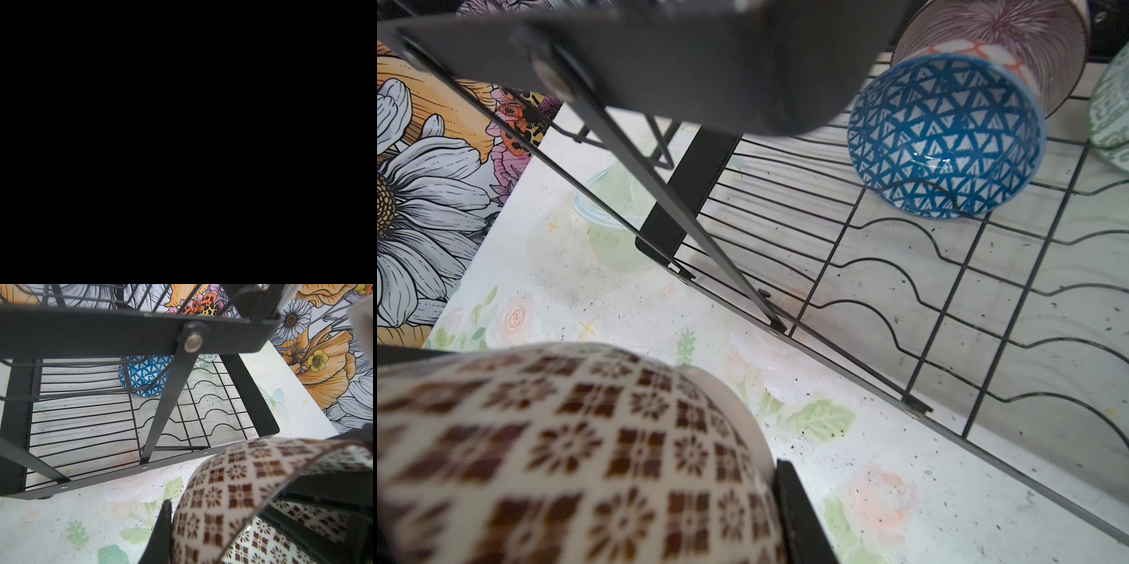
**Question:** in the cam frame, jaws up or down toward the dotted bowl at pixel column 240, row 498
Answer in a sentence.
**Answer:** For pointing at the dotted bowl at pixel column 240, row 498, the required shift in the wrist image is up.

**Question:** Is the tool tip left of the dotted bowl at pixel column 240, row 498? Write 1 for yes and 0 for no.
**Answer:** 1

**Question:** What's the camera's distance to the dotted bowl at pixel column 240, row 498? Answer in a sentence.
**Answer:** Along the camera's viewing axis, the dotted bowl at pixel column 240, row 498 is 1.9 inches out.

